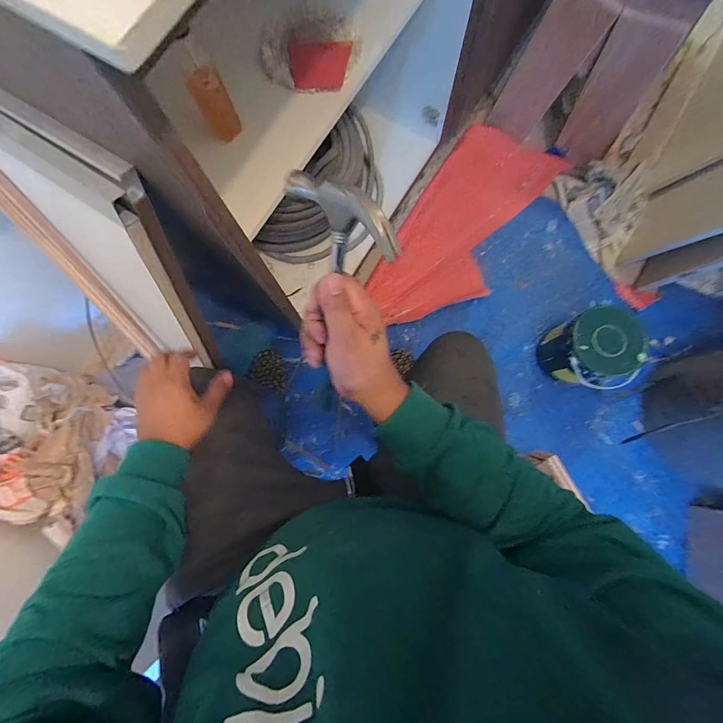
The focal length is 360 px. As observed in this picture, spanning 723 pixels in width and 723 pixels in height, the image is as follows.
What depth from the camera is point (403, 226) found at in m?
1.160

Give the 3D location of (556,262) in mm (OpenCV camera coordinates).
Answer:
(585, -297, 1086)

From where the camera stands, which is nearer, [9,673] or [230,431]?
[9,673]

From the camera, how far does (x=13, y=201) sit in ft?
1.674

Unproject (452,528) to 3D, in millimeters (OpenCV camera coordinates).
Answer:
(81, 148, 321)

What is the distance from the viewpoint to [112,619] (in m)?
0.298

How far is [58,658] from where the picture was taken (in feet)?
0.876

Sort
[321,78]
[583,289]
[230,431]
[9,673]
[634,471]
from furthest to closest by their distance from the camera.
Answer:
1. [583,289]
2. [634,471]
3. [321,78]
4. [230,431]
5. [9,673]

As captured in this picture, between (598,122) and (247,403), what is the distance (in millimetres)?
1214

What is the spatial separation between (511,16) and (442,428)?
116.1 centimetres

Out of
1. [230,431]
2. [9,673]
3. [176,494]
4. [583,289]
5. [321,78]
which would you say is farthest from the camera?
[583,289]

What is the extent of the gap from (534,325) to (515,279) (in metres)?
0.149

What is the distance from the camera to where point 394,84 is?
3.052 feet

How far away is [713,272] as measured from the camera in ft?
3.451

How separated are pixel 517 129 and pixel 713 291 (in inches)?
30.80

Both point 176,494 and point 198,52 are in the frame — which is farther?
point 198,52

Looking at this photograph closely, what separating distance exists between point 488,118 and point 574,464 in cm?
114.5

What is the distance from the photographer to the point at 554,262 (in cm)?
108.7

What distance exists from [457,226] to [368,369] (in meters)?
0.999

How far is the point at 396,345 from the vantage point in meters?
1.068

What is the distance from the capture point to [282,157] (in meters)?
0.646

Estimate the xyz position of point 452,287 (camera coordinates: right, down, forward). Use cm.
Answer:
(27.1, -21.8, 107.6)

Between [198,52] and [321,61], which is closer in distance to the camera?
[198,52]
